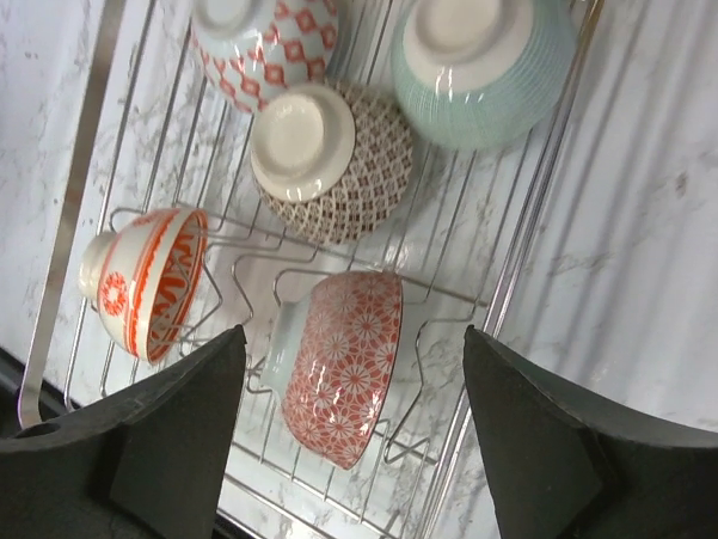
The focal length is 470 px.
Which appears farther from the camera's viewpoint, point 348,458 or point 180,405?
point 348,458

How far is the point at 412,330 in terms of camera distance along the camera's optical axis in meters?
0.336

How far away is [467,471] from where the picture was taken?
31.5cm

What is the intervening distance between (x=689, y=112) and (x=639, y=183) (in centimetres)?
4.7

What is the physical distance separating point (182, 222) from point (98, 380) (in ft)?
0.891

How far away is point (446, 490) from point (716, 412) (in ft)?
0.557

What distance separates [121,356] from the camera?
0.457 metres

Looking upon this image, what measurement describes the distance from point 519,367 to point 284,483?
323 millimetres

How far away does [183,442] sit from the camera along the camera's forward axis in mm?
96

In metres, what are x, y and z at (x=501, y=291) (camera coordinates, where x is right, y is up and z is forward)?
(0.095, -0.014, 0.312)

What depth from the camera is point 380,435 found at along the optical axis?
0.343 metres

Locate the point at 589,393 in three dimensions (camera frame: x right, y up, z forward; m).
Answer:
(0.047, -0.025, 0.094)

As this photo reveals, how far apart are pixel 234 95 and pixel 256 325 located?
0.596ft

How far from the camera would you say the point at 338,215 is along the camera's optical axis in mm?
294

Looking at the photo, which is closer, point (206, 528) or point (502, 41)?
point (206, 528)

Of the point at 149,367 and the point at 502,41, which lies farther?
the point at 149,367

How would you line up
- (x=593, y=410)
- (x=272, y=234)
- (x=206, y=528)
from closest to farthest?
1. (x=593, y=410)
2. (x=206, y=528)
3. (x=272, y=234)

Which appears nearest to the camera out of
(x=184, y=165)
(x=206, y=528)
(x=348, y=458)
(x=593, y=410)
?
(x=593, y=410)

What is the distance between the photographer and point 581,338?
291 mm

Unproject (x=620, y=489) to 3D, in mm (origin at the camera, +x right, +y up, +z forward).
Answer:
(34, -29, 60)

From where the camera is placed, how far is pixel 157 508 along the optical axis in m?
0.084

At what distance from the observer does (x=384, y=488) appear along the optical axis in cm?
34.1
